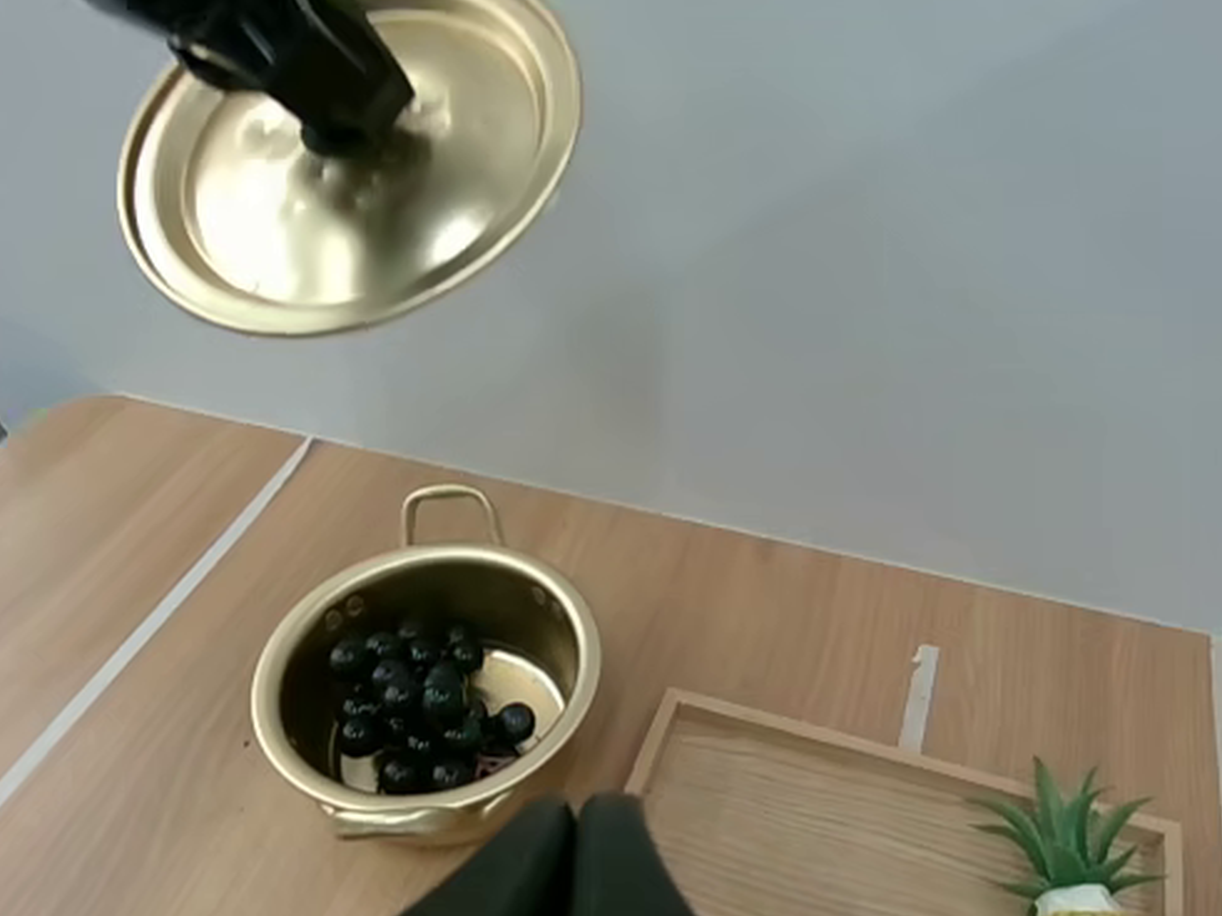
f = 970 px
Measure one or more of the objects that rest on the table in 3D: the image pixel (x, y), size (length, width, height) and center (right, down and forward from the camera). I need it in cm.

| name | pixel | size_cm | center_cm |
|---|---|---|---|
| gold metal pot | [541, 638] | [16.6, 15.9, 7.9] | [-8.3, 12.5, 48.0] |

